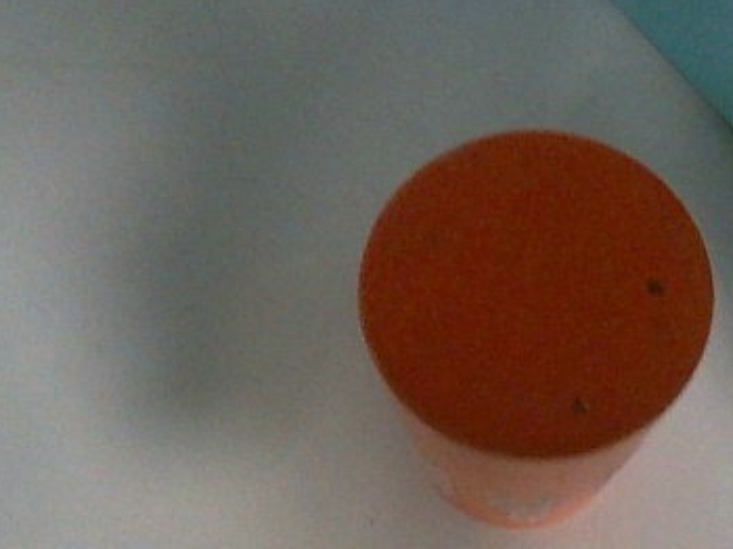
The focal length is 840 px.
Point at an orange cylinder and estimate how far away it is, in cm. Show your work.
Position in the image: (539, 279)
Opposite edges: (392, 392), (699, 238)
Size in the image = sqrt((699 - 392)^2 + (392 - 238)^2) = 343 px
Physical size ≈ 4.4 cm
Distance from the camera = focal length * physical size / size in the image = 840 * 4.4 / 343 = 10.8 cm
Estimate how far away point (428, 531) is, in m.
0.180
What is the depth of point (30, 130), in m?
0.201
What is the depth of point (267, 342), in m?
0.188
